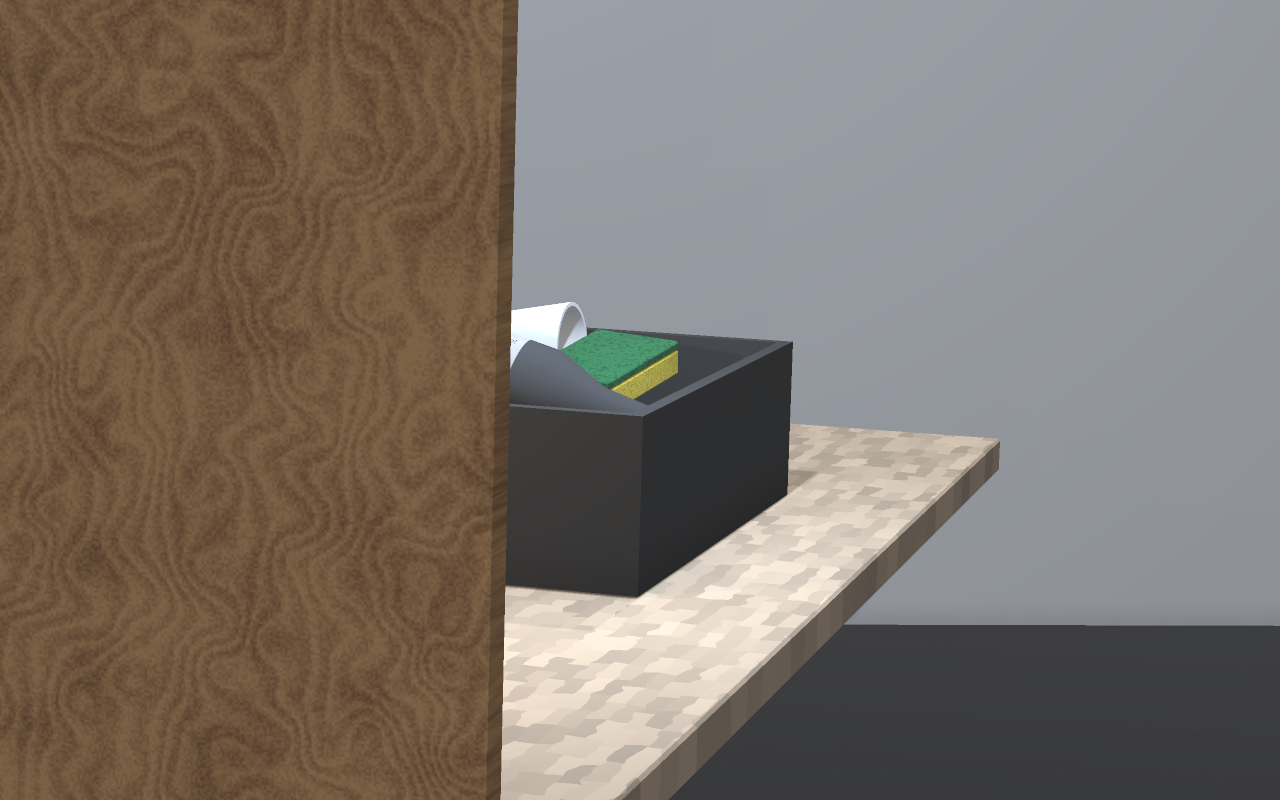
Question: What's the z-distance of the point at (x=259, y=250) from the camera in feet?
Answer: 4.3 ft

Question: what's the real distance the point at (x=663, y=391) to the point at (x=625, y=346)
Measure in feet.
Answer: 0.3 ft

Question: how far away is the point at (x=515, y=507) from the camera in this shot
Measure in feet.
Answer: 6.7 ft

